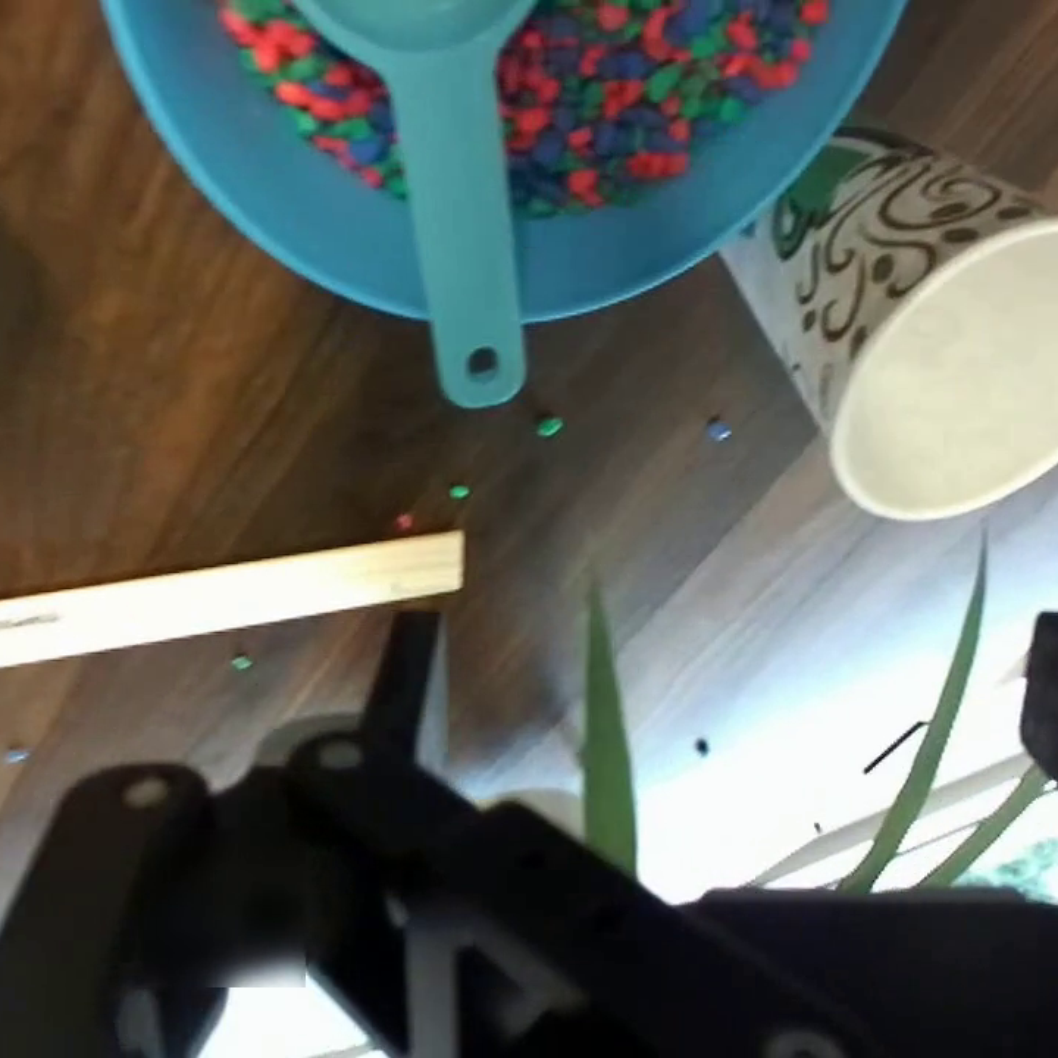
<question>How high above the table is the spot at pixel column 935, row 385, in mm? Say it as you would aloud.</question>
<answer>Seventy-nine millimetres</answer>
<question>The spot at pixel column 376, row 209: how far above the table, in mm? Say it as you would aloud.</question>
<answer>Forty-one millimetres</answer>
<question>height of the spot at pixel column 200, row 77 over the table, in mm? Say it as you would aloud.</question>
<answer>Forty-six millimetres</answer>
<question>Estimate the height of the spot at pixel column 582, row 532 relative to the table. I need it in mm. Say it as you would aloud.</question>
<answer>Zero millimetres</answer>
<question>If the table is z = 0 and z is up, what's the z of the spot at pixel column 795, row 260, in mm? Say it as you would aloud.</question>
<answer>Sixty-five millimetres</answer>
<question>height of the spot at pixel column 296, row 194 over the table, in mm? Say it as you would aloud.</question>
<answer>Forty-eight millimetres</answer>
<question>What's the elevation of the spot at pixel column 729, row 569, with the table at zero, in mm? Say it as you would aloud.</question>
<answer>Zero millimetres</answer>
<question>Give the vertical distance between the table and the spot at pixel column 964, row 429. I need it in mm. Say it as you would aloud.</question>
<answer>Ninety-two millimetres</answer>
